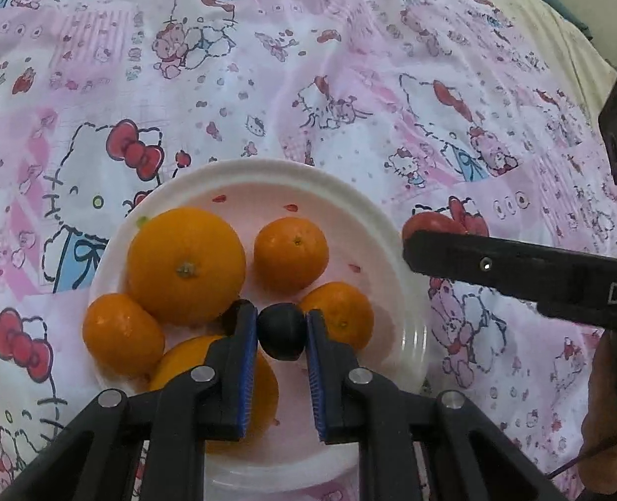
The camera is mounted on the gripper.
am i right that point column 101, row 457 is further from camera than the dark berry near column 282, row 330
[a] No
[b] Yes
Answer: [a]
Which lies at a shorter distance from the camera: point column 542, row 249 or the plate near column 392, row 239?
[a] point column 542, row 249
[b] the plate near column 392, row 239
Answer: [a]
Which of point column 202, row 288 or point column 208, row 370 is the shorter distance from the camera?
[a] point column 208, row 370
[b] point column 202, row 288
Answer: [a]
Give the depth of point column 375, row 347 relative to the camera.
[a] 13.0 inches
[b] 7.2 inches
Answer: [b]
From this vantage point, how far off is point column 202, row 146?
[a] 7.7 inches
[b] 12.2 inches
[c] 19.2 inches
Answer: [a]
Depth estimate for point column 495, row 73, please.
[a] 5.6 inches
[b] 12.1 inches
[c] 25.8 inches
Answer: [b]
